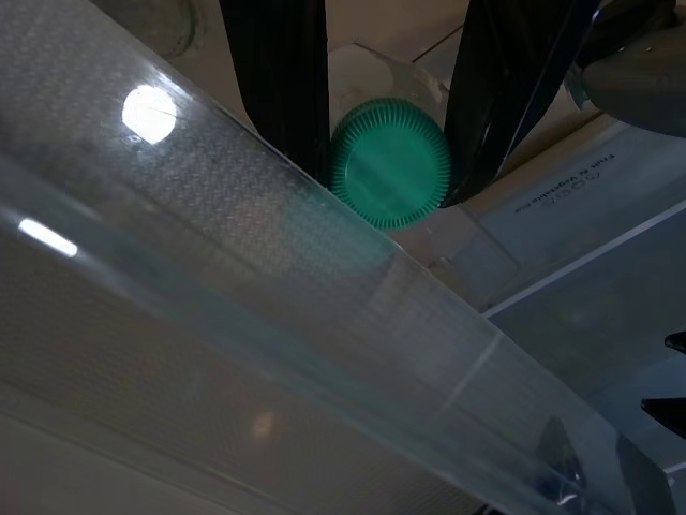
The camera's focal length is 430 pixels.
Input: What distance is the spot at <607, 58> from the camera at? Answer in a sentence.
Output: The estimated depth of the spot at <607, 58> from the camera is 35.3 cm.
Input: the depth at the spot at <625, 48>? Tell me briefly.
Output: The depth of the spot at <625, 48> is 34.0 cm.
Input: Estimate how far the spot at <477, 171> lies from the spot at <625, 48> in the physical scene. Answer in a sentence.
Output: The segment joining the spot at <625, 48> and the spot at <477, 171> has a length of 35.9 cm.
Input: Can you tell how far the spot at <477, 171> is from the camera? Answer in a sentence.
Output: The distance from the camera to the spot at <477, 171> is 8.6 cm.
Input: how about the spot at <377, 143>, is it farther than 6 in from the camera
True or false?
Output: False
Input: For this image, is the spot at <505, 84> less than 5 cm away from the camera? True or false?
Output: False
